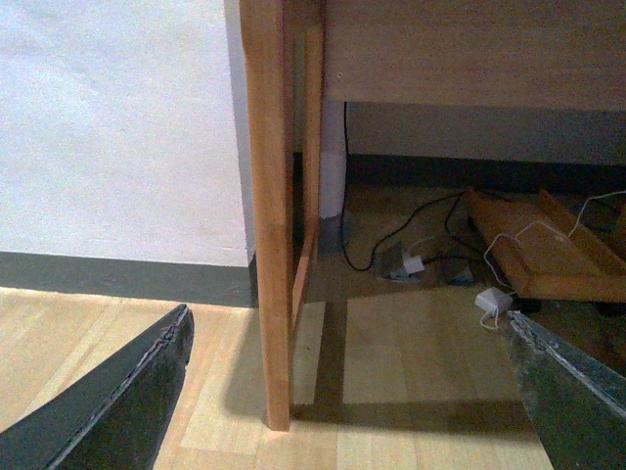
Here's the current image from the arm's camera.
How big is the gap between the gripper tips and the desk leg at [264, 28]? Tell me briefly.
Estimated at 29.8 centimeters.
